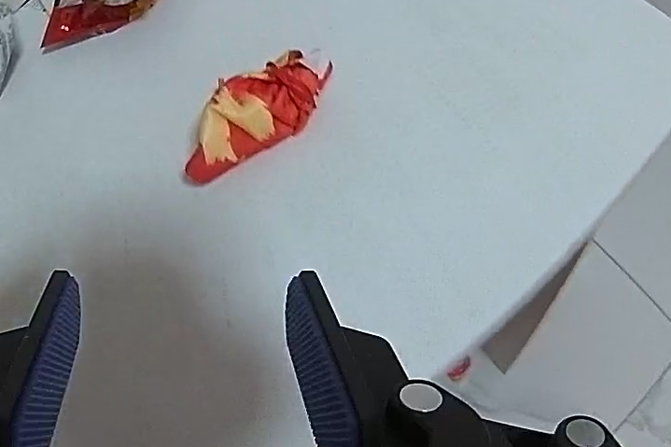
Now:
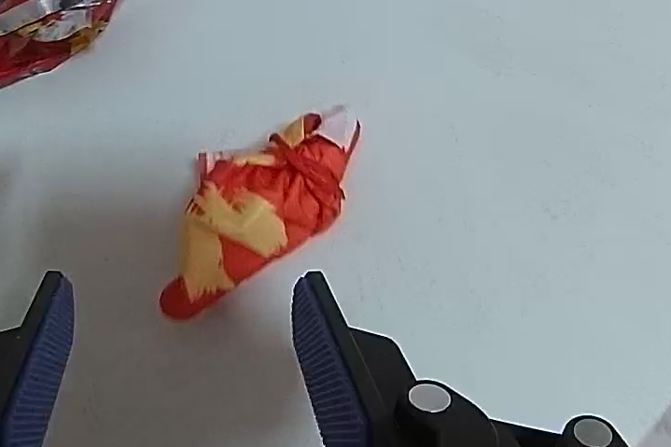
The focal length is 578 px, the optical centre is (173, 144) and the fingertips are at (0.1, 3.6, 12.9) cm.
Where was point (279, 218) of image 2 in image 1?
[269, 113]
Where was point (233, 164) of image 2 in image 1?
[240, 78]
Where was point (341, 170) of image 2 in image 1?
[315, 88]
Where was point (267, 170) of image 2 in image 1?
[262, 82]
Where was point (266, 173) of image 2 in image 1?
[261, 83]
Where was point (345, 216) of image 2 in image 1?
[318, 122]
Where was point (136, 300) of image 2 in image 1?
[165, 183]
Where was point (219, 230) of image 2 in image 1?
[228, 116]
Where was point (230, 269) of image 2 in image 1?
[235, 146]
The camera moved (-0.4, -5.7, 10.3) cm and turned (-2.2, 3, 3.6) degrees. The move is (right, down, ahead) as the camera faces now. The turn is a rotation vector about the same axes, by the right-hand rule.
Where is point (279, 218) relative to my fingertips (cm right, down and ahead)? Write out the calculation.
Match in image 1: (269, 113)
Lens distortion: small
Corrected for the turn = (269, 113) rotated by (2.2, -3, -3.6) degrees = (236, 86)
Shift in y = 86 - 218 = -132 px
Pixels from centre = 86 - 144 = -58 px
Depth = (focal length * move down - pixels from centre * move ahead) / shift = (578 * (-5.7) - (-58) * 10.3) / (-132) = (-3294.6 - (-597.4)) / (-132) = -2697.2 / (-132) = 20.4 cm
Right of the camera = (x - centre x) * depth / focal length = (279 - 173) * 20.4 / 578 = 3.7 cm
Down from the camera = (y - centre y) * depth / focal length = (218 - 144) * 20.4 / 578 = 2.6 cm
Offset = (right, down, depth) - fingertips = (3.7, 2.6, 20.4) - (0.1, 3.6, 12.9) = (3.6, -1.0, 7.5) cm
Between the fingers? no
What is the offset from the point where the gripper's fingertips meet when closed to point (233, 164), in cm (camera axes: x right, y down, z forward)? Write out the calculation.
Match in image 1: (240, 78)
Lens distortion: small
Corrected for the turn = (240, 78) rotated by (2.2, -3, -3.6) degrees = (205, 53)
Shift in y = 53 - 164 = -111 px
Pixels from centre = 53 - 144 = -91 px
Depth = (focal length * move down - pixels from centre * move ahead) / shift = (578 * (-5.7) - (-91) * 10.3) / (-111) = (-3294.6 - (-937.3)) / (-111) = -2357.3 / (-111) = 21.2 cm
Right of the camera = (x - centre x) * depth / focal length = (233 - 173) * 21.2 / 578 = 2.2 cm
Down from the camera = (y - centre y) * depth / focal length = (164 - 144) * 21.2 / 578 = 0.7 cm
Offset = (right, down, depth) - fingertips = (2.2, 0.7, 21.2) - (0.1, 3.6, 12.9) = (2.1, -2.9, 8.3) cm
Between the fingers? no
